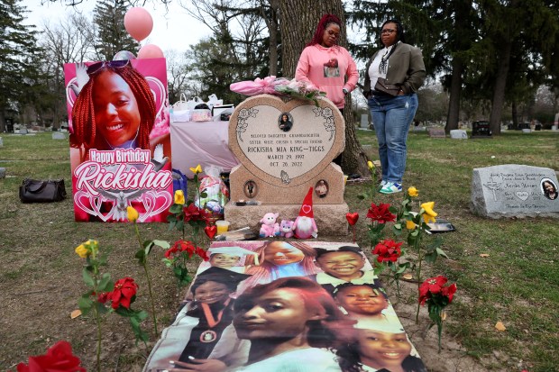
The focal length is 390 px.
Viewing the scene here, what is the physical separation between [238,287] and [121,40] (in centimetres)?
3654

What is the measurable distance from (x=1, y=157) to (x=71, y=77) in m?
9.59

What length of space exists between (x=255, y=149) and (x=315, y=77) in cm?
118

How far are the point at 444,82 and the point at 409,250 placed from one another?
21.4 m

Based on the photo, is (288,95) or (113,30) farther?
(113,30)

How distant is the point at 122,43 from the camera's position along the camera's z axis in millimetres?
33719

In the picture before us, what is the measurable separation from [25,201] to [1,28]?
38.7m

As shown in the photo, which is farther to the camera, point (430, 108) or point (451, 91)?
point (430, 108)

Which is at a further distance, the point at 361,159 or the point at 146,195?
the point at 361,159

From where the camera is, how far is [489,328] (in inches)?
81.2

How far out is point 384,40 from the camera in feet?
15.3

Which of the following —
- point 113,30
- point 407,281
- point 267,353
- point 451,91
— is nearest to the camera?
point 267,353

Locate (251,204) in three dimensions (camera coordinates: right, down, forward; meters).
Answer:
(-0.27, 0.17, 3.68)

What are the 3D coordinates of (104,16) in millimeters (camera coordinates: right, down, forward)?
(-15395, -14881, 34531)

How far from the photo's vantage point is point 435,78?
2208 cm

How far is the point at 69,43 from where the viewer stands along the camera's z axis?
40.2m

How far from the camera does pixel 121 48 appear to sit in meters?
33.2

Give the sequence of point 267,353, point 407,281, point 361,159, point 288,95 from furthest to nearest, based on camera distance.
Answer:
point 361,159 → point 288,95 → point 407,281 → point 267,353

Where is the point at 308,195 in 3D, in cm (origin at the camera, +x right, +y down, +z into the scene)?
(26, 8, 355)

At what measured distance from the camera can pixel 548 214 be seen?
4.00 metres

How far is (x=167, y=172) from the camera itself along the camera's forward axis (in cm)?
397

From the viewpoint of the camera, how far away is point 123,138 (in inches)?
153

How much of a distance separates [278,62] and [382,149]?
49.4 feet
